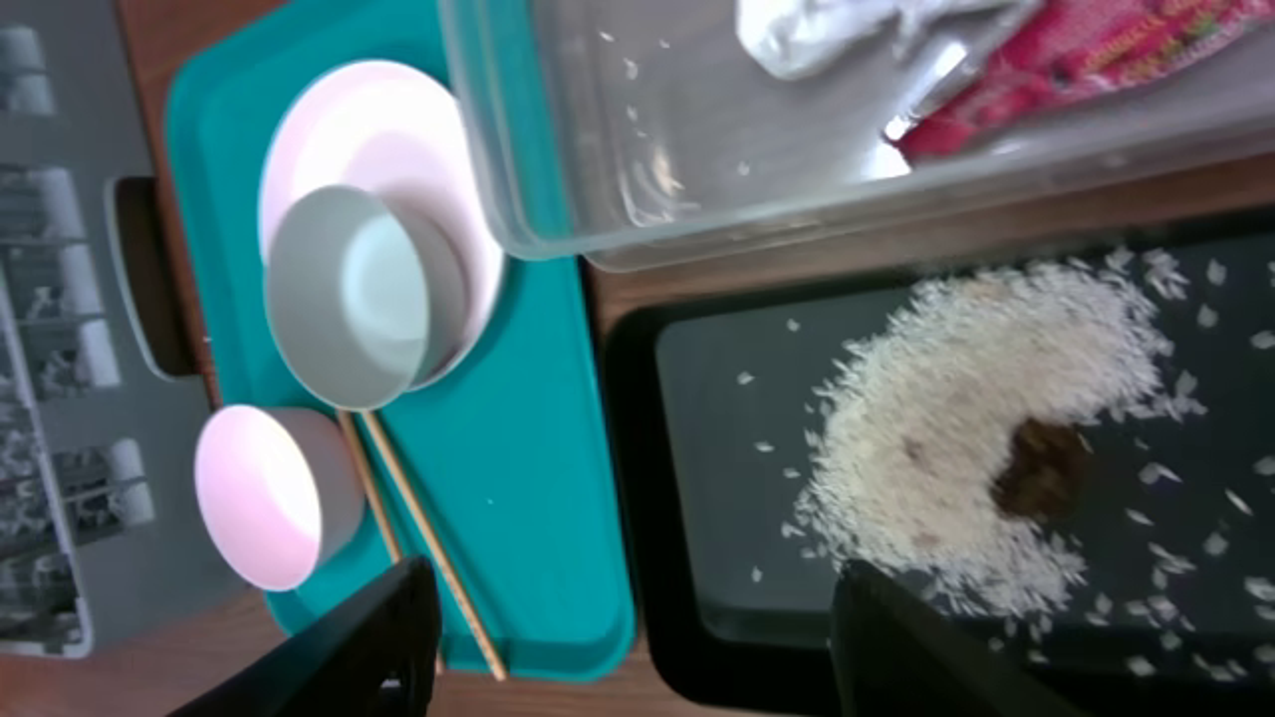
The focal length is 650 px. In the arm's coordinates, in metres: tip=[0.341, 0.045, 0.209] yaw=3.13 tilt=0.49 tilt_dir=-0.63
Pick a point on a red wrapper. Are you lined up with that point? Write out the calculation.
Red wrapper: pixel (1096, 48)
Spot straight below the gripper: (825, 369)
Error right in the picture ≈ 0.087 m
Error up in the picture ≈ 0.121 m
Picture right, in the arm's axes = (cos(yaw), sin(yaw)) = (cos(3.13), sin(3.13)) = (-1.000, 0.012)
Picture up, in the arm's axes = (-sin(yaw), cos(yaw)) = (-0.012, -1.000)
Move = error right × picture right + error up × picture up = 0.087 × (-1.000, 0.012) + 0.121 × (-0.012, -1.000) = (-0.088, -0.120) m
Goal = tip + move = (0.341, 0.045) + (-0.088, -0.120) = (0.253, -0.075) m
Distance to move = √((-0.088)² + (-0.120)²) = 0.149 m
Lined up (within 0.02 m)? 0.149 ≥ 0.02, so no
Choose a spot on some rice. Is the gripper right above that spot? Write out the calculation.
Rice: pixel (1017, 345)
Spot straight below the gripper: (825, 369)
Error right in the picture ≈ 0.074 m
Error up in the picture ≈ 0.016 m
Picture right, in the arm's axes = (cos(yaw), sin(yaw)) = (cos(3.13), sin(3.13)) = (-1.000, 0.012)
Picture up, in the arm's axes = (-sin(yaw), cos(yaw)) = (-0.012, -1.000)
Move = error right × picture right + error up × picture up = 0.074 × (-1.000, 0.012) + 0.016 × (-0.012, -1.000) = (-0.074, -0.015) m
Goal = tip + move = (0.341, 0.045) + (-0.074, -0.015) = (0.267, 0.030) m
Distance to move = √((-0.074)² + (-0.015)²) = 0.076 m
Lined up (within 0.02 m)? 0.076 ≥ 0.02, so no
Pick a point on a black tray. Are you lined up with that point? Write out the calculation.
Black tray: pixel (738, 630)
Spot straight below the gripper: (825, 369)
Error right in the picture ≈ -0.035 m
Error up in the picture ≈ -0.137 m
Picture right, in the arm's axes = (cos(yaw), sin(yaw)) = (cos(3.13), sin(3.13)) = (-1.000, 0.012)
Picture up, in the arm's axes = (-sin(yaw), cos(yaw)) = (-0.012, -1.000)
Move = error right × picture right + error up × picture up = -0.035 × (-1.000, 0.012) + (-0.137) × (-0.012, -1.000) = (0.037, 0.137) m
Goal = tip + move = (0.341, 0.045) + (0.037, 0.137) = (0.378, 0.182) m
Distance to move = √(0.037² + 0.137²) = 0.142 m
Lined up (within 0.02 m)? 0.142 ≥ 0.02, so no
